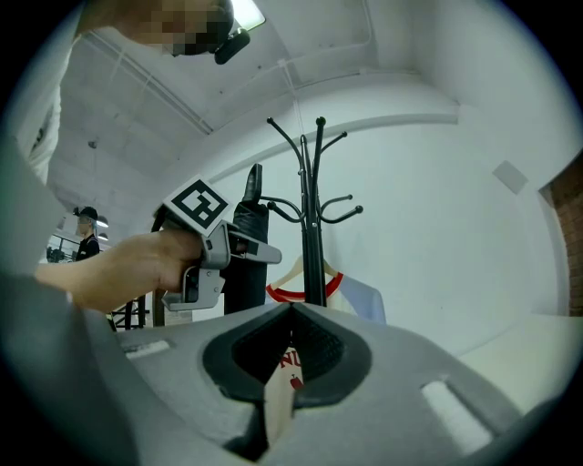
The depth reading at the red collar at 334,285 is 416 mm.
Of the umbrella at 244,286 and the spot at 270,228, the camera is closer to the umbrella at 244,286.
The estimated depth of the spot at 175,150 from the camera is 2454 mm.
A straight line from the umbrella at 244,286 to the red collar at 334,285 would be 314 mm long.
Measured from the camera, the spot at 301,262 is 407 mm away.
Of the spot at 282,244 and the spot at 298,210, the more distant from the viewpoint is the spot at 282,244.
